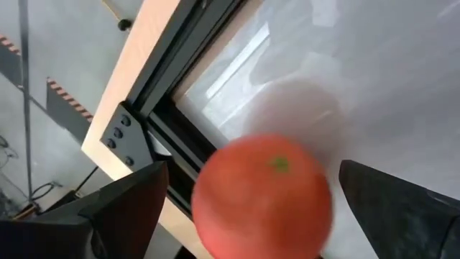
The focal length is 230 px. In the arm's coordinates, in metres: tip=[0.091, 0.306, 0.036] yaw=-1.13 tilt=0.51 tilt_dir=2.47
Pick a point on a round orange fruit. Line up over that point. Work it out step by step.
Round orange fruit: pixel (262, 194)
Where the gripper would land: (253, 172)
Error right in the picture ≈ 0.008 m
Error up in the picture ≈ 0.002 m
Picture right, in the arm's axes = (cos(yaw), sin(yaw)) = (cos(-1.13), sin(-1.13)) = (0.427, -0.904)
Picture up, in the arm's axes = (-sin(yaw), cos(yaw)) = (0.904, 0.427)
Move = error right × picture right + error up × picture up = 0.008 × (0.427, -0.904) + 0.002 × (0.904, 0.427) = (0.005, -0.006) m
New position = tip + move = (0.091, 0.306) + (0.005, -0.006) = (0.096, 0.300) m
Distance to move = √(0.005² + (-0.006)²) = 0.008 m
Lined up before the move (within 0.02 m)? 0.008 < 0.02, so yes
